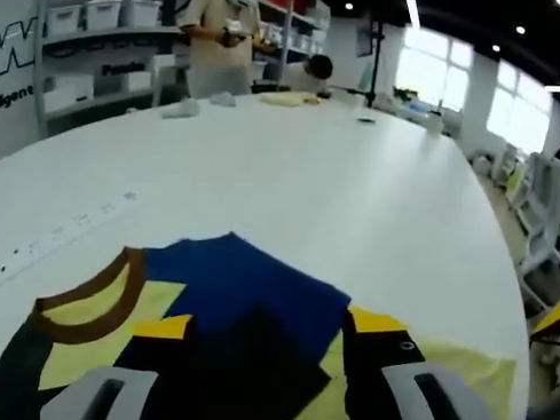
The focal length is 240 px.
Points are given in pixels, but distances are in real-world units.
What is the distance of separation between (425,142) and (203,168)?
3.184ft

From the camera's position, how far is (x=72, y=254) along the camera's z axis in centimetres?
19.6

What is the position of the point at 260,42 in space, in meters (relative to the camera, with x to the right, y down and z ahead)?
(-0.104, -0.995, 1.202)

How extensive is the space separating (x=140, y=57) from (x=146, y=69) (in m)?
0.343

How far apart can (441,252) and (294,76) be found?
7.165 ft

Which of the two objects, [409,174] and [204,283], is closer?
[204,283]

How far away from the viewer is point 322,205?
1.160ft

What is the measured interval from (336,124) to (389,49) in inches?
203.42

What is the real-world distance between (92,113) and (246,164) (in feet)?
7.144

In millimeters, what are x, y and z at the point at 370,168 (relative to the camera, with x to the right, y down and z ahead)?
(202, -91, 512)

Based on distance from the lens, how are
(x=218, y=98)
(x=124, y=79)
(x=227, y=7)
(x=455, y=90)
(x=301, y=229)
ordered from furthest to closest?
(x=455, y=90) > (x=124, y=79) > (x=227, y=7) > (x=218, y=98) > (x=301, y=229)

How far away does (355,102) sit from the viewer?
1.530 meters

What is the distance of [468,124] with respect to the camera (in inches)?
150.58

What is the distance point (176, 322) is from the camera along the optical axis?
0.299 feet

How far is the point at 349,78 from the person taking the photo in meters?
4.524

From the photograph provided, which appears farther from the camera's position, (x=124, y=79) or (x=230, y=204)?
(x=124, y=79)

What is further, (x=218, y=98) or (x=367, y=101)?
(x=367, y=101)

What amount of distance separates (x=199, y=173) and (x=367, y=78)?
69.92 inches

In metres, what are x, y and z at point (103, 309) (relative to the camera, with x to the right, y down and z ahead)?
(-0.150, 0.088, 0.156)

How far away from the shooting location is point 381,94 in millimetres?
2739

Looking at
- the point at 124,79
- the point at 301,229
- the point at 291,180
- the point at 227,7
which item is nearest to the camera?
the point at 301,229

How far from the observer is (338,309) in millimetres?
188

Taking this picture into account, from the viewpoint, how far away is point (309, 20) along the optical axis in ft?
10.120
